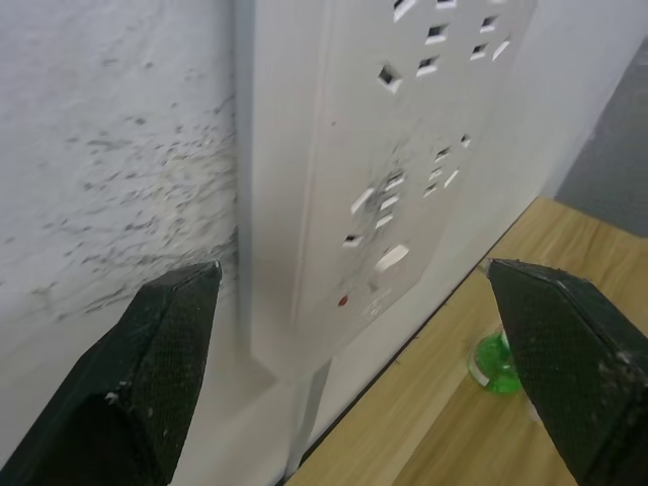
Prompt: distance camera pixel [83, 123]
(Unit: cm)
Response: approximately 7.0 cm

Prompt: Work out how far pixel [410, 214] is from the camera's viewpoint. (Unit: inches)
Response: approximately 5.4 in

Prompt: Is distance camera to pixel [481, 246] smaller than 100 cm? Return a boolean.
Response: true

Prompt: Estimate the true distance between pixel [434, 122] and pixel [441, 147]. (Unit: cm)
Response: approximately 1.5 cm

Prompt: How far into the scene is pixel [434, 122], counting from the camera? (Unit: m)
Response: approximately 0.116 m

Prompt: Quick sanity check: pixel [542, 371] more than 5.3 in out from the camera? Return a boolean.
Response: false

